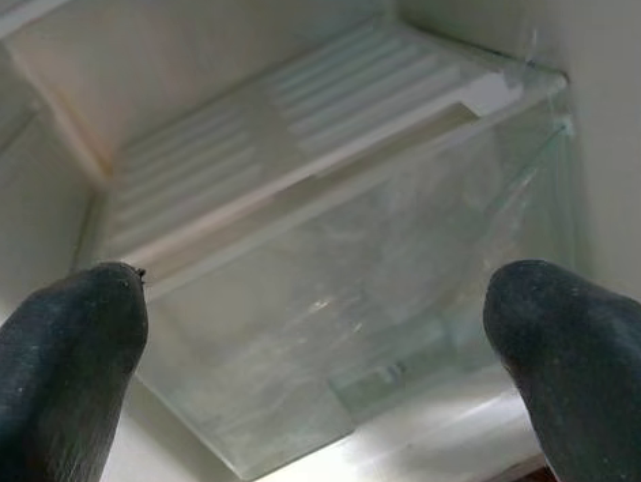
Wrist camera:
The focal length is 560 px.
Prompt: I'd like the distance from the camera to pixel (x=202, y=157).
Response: It's 16.8 in away.

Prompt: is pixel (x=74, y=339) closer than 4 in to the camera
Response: Yes.

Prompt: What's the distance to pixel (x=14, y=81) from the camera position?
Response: Looks like 19.0 in.

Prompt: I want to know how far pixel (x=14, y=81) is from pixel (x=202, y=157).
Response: Looks like 8.3 in.

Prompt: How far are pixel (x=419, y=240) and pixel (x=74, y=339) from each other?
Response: About 13.6 in apart.

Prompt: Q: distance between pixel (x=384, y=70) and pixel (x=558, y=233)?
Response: Approximately 7.1 in.

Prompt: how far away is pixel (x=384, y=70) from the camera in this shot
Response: Somewhere near 15.9 in.

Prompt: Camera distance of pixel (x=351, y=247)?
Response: Roughly 15.1 in from the viewpoint.

